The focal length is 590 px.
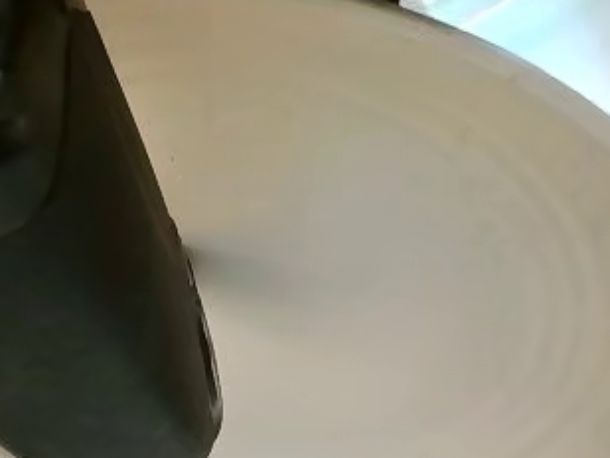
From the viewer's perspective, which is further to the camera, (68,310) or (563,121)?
(563,121)

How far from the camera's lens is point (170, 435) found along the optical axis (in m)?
0.086

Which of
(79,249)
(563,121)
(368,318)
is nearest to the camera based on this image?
(79,249)

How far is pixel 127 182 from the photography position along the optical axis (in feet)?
0.219

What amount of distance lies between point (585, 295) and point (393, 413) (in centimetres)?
6.2

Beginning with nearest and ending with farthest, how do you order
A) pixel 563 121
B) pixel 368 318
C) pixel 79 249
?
pixel 79 249 → pixel 563 121 → pixel 368 318

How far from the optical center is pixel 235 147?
0.108 m

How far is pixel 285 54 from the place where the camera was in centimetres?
8.3

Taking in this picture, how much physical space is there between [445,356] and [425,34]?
9.4 centimetres

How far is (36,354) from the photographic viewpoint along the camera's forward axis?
6.7 centimetres

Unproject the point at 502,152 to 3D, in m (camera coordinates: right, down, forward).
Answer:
(0.029, -0.011, 0.097)

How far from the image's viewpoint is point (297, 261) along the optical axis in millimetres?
133

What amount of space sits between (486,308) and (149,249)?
0.088 meters

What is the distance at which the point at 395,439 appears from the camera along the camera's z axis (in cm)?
16.9

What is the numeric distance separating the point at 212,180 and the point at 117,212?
0.167 feet

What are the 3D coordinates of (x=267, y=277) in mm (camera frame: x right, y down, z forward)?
(-9, 11, 137)

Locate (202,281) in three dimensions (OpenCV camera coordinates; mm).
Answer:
(-24, 12, 137)

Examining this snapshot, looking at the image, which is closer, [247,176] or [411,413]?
[247,176]

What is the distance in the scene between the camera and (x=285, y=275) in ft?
0.448

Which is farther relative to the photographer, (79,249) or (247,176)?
(247,176)

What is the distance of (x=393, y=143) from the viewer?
98 mm

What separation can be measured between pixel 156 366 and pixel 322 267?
61 mm

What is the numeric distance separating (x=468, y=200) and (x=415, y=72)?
3.4 centimetres
